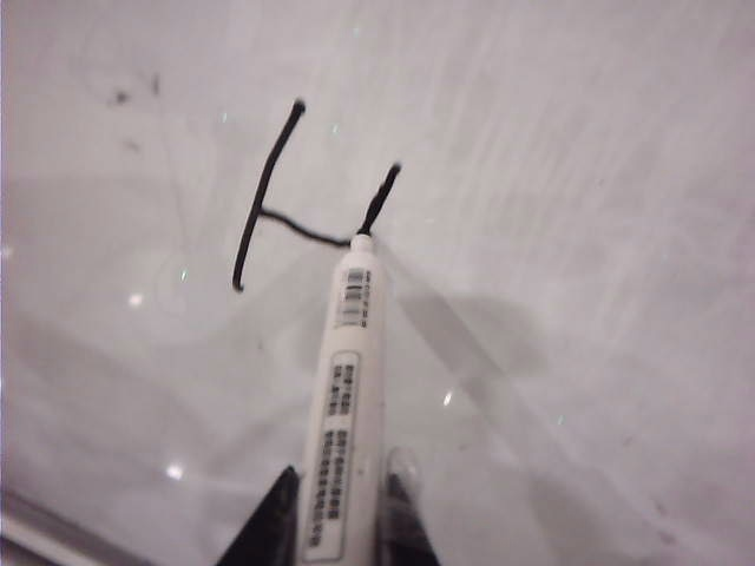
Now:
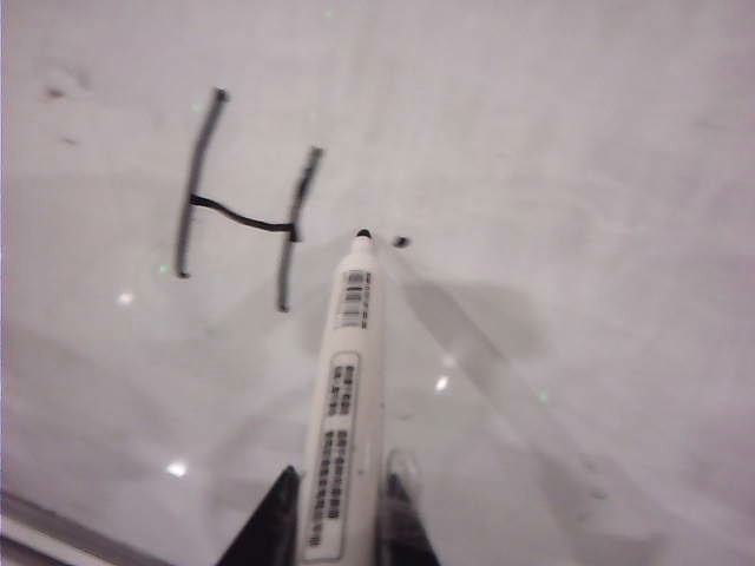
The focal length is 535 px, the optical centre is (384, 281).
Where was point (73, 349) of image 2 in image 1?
[118, 358]
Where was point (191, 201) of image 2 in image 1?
[256, 212]
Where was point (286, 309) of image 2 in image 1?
hidden
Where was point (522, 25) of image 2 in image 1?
[625, 44]
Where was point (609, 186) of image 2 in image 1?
[707, 215]
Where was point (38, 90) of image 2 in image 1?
[107, 92]
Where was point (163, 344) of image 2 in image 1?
[212, 358]
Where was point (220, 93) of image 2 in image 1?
[299, 103]
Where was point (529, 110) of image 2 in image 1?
[625, 132]
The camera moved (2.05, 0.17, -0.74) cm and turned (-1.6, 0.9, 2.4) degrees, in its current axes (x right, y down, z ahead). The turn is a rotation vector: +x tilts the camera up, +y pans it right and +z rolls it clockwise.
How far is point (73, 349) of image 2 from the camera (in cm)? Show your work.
Same point in image 1: (118, 358)
Lens distortion: small
Without the rotation = (118, 358) rotated by (1.6, -0.9, -2.4) degrees = (112, 355)
Shift in x = 112 − 73 = 39 px
Pixels from centre = 112 − 384 = -272 px
Depth = (focal length × move right − pixels from centre × move ahead) / shift = (535 × 2.05 − (-272) × (-0.74)) / 39 = (1096.75 − 201.28) / 39 = 895.47 / 39 = 23.0 cm
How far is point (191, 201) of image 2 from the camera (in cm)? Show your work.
Same point in image 1: (256, 212)
Lens distortion: small
Without the rotation = (256, 212) rotated by (1.6, -0.9, -2.4) degrees = (243, 202)
Shift in x = 243 − 191 = 52 px
Pixels from centre = 243 − 384 = -141 px
Depth = (focal length × move right − pixels from centre × move ahead) / shift = (535 × 2.05 − (-141) × (-0.74)) / 52 = (1096.75 − 104.34) / 52 = 992.41 / 52 = 19.1 cm
